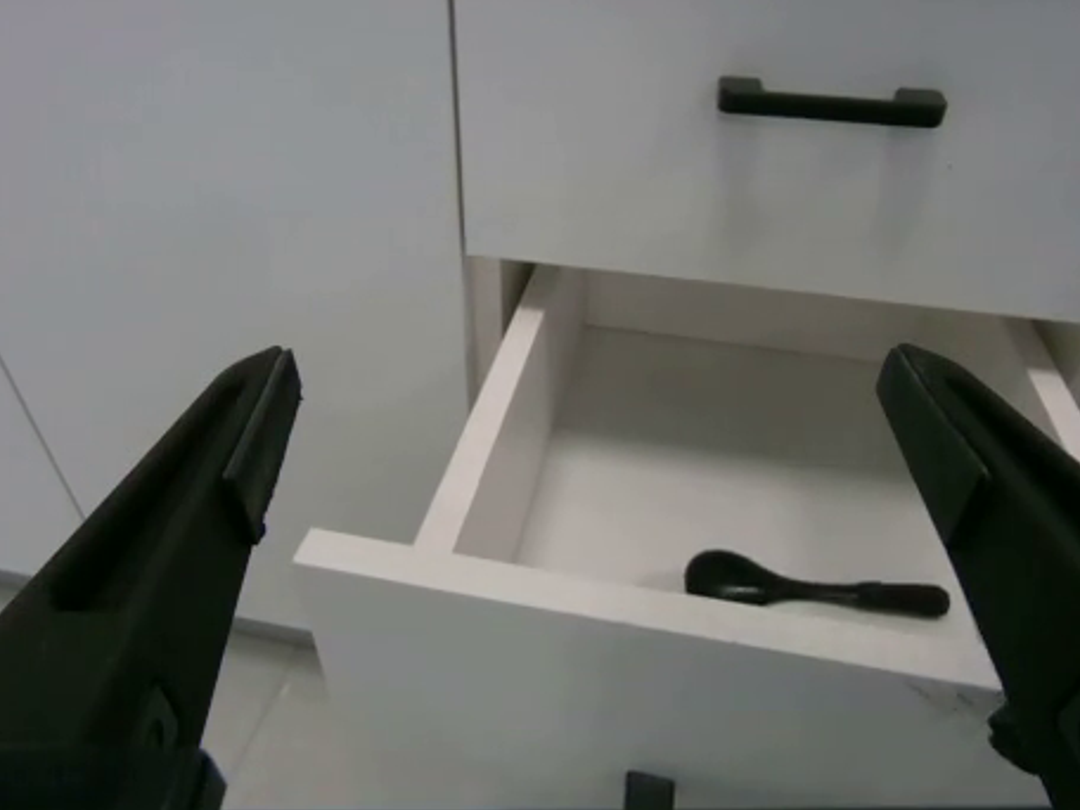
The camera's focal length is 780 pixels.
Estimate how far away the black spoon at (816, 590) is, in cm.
47.3
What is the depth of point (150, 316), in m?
0.54
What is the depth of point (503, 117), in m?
0.41
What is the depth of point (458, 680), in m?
0.33
